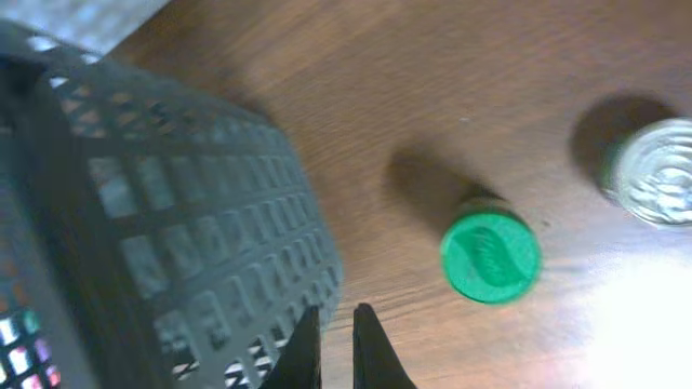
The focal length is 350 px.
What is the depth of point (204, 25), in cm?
39.0
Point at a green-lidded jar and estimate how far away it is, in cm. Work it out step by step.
Location: (491, 249)
Endpoints: (451, 228), (535, 280)
Apparent size = sqrt((535 - 451)^2 + (280 - 228)^2) = 99 px
True size: about 6.5 cm
Depth = focal length * true size / apparent size = 350 * 6.5 / 99 = 23.0 cm
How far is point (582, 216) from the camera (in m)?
0.292
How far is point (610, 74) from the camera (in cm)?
27.2
